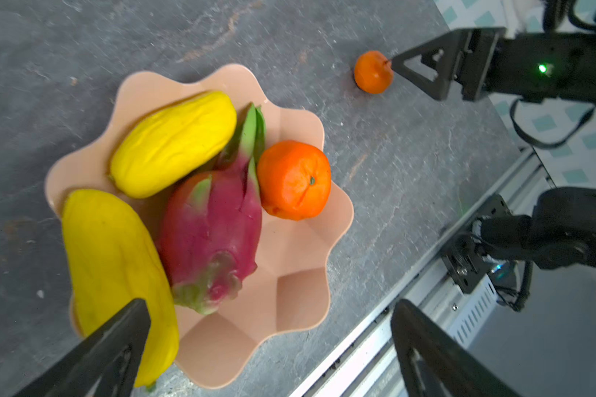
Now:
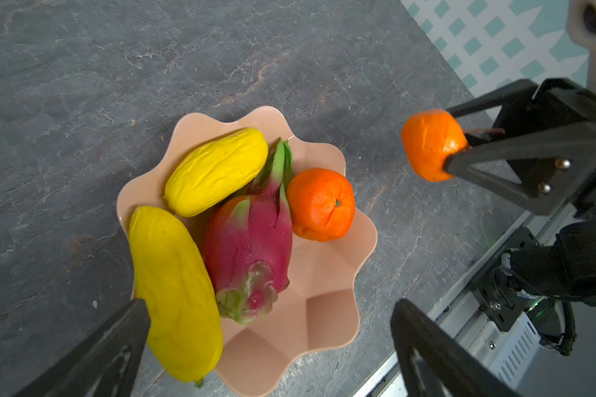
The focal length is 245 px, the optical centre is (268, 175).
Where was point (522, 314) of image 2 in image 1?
[485, 276]
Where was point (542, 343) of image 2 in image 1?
[499, 301]
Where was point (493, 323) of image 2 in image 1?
[457, 287]
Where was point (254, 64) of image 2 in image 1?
[225, 9]
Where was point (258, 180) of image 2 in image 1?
[226, 153]
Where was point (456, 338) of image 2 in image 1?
[422, 302]
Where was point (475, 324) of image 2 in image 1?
[442, 288]
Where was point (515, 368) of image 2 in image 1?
[472, 325]
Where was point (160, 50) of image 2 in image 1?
out of view
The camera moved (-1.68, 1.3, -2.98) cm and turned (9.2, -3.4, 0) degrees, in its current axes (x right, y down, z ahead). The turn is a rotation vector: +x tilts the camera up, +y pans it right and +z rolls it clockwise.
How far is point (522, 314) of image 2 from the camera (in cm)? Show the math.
In image 1: (485, 276)
Lens distortion: small, but non-square pixels can throw off triangulation
Estimated depth ≈ 37.0 cm
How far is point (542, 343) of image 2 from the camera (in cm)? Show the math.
In image 1: (499, 301)
Lens distortion: small, but non-square pixels can throw off triangulation
Estimated depth ≈ 36.2 cm
